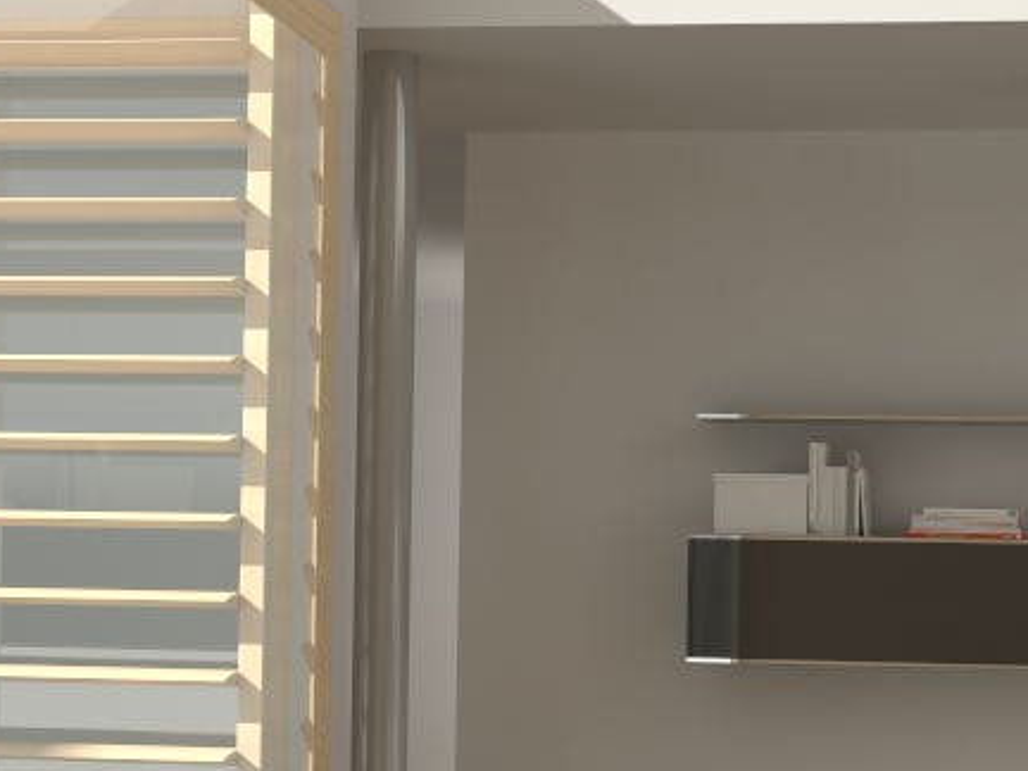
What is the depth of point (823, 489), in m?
5.253
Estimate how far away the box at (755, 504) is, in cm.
524.2
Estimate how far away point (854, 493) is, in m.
5.230
